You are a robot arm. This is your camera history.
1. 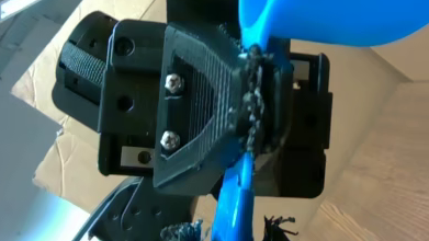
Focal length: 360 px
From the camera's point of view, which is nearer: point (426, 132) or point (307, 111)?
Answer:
Point (307, 111)
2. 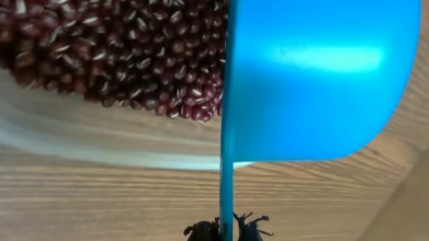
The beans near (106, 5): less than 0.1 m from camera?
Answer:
No
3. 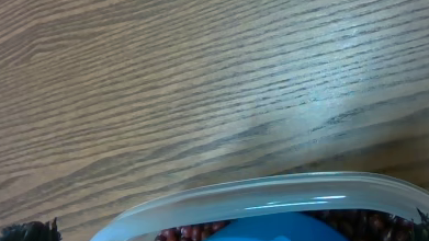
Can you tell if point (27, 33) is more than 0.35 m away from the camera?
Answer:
No
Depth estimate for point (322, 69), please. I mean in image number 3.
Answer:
0.182 m
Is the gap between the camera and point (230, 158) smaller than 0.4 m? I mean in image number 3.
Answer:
Yes
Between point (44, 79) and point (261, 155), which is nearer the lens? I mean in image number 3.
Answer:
Point (261, 155)
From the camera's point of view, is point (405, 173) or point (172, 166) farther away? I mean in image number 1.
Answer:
Point (405, 173)
